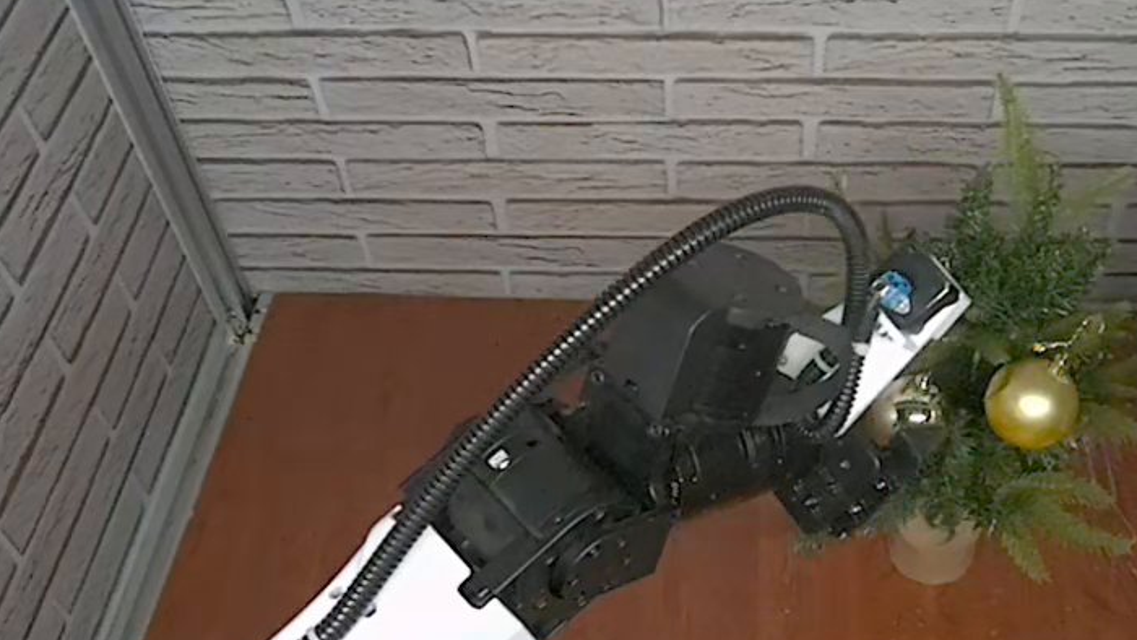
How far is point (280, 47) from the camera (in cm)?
104.4
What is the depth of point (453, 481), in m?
0.45
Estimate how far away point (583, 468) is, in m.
0.46
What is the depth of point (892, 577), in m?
1.03
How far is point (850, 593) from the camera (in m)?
1.02
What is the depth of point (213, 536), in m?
1.05
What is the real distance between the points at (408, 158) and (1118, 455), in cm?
73.6
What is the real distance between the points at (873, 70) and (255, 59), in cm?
55.2
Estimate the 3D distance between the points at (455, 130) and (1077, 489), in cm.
66.4
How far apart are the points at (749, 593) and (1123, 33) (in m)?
0.59
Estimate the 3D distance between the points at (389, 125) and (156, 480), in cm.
40.6
